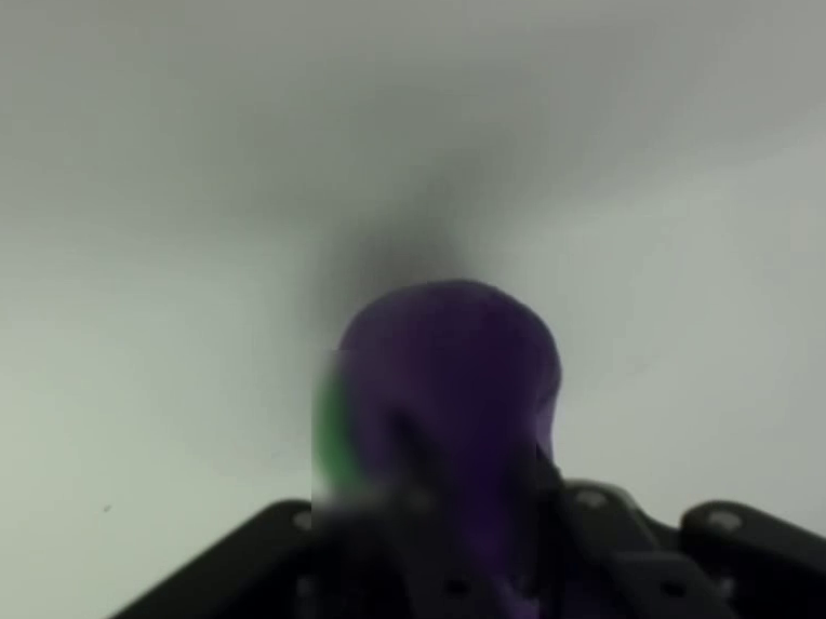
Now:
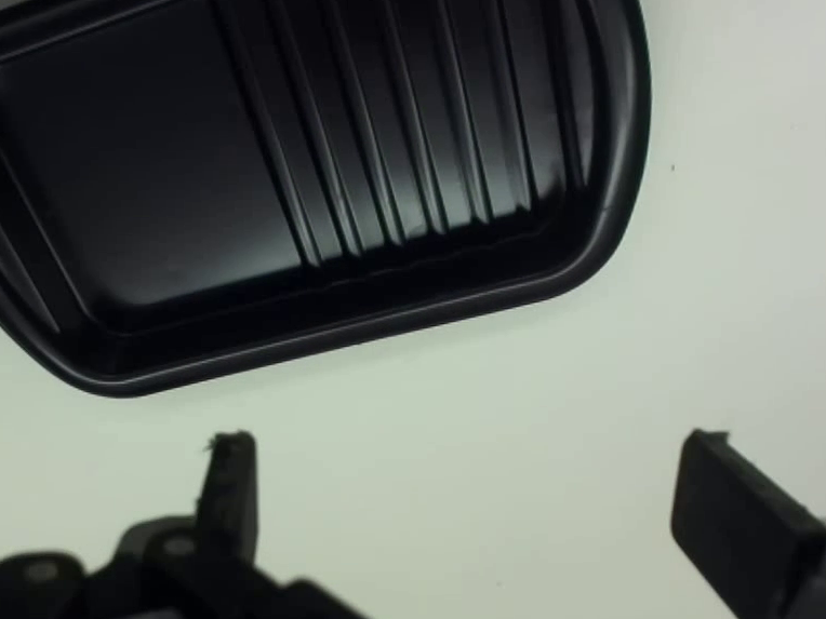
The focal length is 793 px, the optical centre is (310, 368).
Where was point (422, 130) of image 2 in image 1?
out of view
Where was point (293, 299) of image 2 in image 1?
out of view
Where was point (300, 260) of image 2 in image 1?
out of view
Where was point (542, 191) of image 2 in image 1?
out of view
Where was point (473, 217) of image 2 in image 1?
out of view
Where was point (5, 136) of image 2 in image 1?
out of view
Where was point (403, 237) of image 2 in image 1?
out of view
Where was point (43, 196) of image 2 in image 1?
out of view
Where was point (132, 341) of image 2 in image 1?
out of view
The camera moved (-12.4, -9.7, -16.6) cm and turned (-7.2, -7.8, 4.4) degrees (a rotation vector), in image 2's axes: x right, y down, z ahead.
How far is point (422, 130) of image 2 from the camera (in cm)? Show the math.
Match in image 1: out of view, so can't triangulate
Depth by eye ≈ 29.5 cm
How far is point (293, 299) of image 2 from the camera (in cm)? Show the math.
Match in image 1: out of view, so can't triangulate
Depth by eye ≈ 33.2 cm
